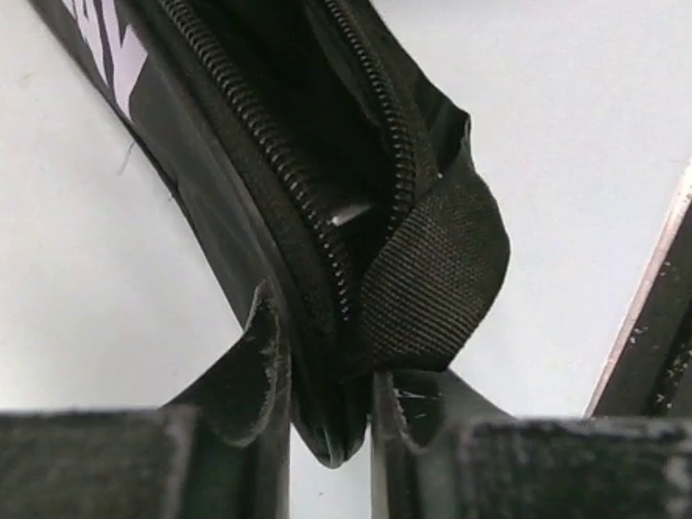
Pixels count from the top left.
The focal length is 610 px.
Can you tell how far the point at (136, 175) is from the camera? 35.3cm
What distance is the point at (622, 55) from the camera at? 24.5cm
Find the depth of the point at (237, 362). 9.8cm
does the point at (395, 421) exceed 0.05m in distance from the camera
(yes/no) yes
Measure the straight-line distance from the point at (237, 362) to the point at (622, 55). 22.1cm
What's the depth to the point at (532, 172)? 24.9cm
